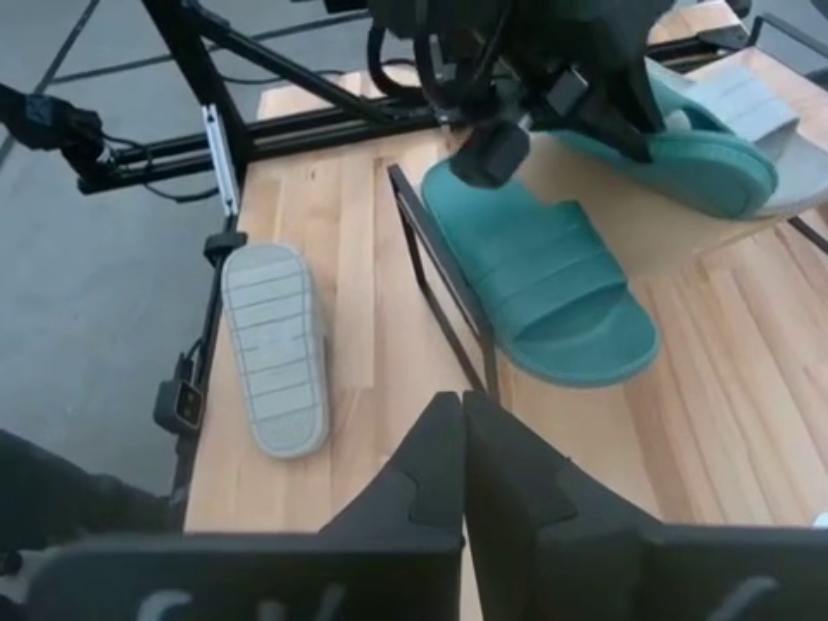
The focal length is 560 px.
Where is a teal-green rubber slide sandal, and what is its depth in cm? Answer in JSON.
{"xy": [575, 328], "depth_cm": 39.3}
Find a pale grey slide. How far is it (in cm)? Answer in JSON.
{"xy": [271, 302], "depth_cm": 60.8}
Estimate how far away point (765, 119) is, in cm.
44.2
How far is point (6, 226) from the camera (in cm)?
234.4
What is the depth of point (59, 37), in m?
3.267
